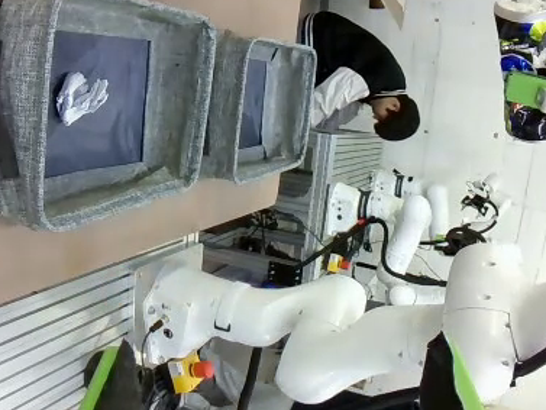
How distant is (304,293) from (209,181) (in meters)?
0.275

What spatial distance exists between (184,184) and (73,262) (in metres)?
0.173

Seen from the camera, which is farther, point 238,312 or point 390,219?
point 390,219

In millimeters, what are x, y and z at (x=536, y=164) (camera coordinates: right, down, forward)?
(1761, -277, 3202)

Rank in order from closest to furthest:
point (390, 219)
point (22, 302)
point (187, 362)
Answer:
point (22, 302)
point (187, 362)
point (390, 219)

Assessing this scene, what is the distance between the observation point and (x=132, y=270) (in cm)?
94.8

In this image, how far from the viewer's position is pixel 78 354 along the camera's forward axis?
2.743 ft

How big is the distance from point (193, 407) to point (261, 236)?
1.549 metres

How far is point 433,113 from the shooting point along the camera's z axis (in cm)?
342.2

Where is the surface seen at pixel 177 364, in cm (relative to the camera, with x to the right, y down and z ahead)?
(-20.1, 33.6, 106.1)

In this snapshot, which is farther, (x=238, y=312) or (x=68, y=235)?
(x=238, y=312)

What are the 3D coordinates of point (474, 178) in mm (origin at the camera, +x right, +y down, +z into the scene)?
(1362, -180, 3376)

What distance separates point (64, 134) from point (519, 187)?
331.9 centimetres

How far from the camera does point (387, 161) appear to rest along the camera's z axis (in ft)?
11.824

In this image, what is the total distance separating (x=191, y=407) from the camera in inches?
46.98

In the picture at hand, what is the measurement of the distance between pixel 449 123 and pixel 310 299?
9.184ft

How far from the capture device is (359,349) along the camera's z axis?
80.7cm

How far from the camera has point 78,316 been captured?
82.5 centimetres

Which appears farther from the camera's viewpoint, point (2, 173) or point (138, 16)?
point (138, 16)

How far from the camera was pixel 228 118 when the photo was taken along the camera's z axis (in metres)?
0.737

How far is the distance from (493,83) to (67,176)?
3.274 meters

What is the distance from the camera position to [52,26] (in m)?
0.384

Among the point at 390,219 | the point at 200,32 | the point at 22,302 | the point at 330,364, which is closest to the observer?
the point at 200,32
